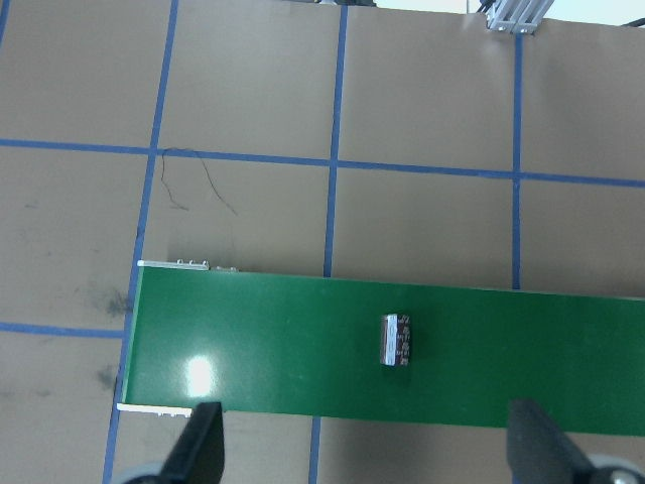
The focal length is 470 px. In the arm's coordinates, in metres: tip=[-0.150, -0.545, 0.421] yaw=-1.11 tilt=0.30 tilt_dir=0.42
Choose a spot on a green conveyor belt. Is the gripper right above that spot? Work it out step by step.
Green conveyor belt: pixel (272, 343)
Where the gripper would land: (333, 357)
Error right in the image ≈ -0.066 m
Error up in the image ≈ 0.016 m
Image right, in the arm's axes = (cos(yaw), sin(yaw)) = (cos(-1.11), sin(-1.11)) = (0.445, -0.896)
Image up, in the arm's axes = (-sin(yaw), cos(yaw)) = (0.896, 0.445)
Move = error right × image right + error up × image up = -0.066 × (0.445, -0.896) + 0.016 × (0.896, 0.445) = (-0.015, 0.066) m
Target = tip + move = (-0.150, -0.545) + (-0.015, 0.066) = (-0.165, -0.479) m
Length of the move = √((-0.015)² + 0.066²) = 0.068 m
Lined up (within 0.02 m)? 0.068 ≥ 0.02, so no
